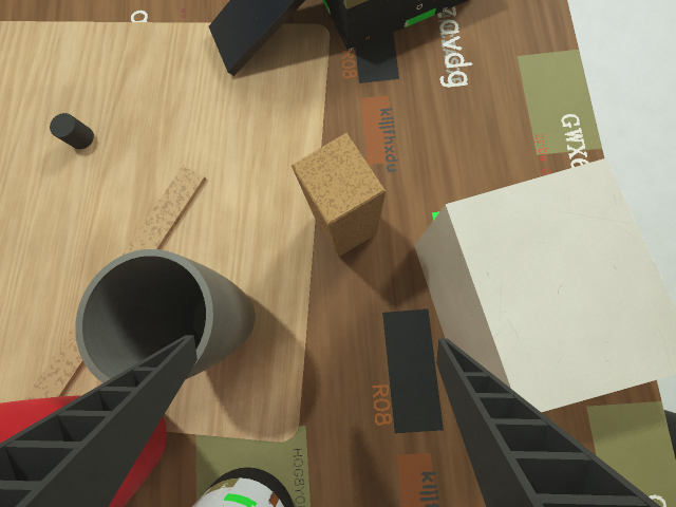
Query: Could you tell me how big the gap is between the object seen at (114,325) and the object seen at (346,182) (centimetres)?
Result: 5.7
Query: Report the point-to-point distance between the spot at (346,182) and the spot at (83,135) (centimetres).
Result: 21.9
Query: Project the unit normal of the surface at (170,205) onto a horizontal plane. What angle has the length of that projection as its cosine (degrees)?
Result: 90
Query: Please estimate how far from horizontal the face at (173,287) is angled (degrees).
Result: 84
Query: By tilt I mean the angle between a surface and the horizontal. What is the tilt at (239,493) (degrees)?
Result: 90
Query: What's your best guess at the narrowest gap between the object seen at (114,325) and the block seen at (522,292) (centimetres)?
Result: 10.6
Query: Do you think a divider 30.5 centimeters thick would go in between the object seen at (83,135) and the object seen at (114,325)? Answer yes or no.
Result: No.
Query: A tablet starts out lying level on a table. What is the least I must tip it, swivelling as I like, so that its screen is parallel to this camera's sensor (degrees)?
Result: 11
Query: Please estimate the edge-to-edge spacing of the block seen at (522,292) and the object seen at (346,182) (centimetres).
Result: 2.6
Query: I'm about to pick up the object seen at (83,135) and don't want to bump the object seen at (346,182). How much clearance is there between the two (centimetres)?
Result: 17.8
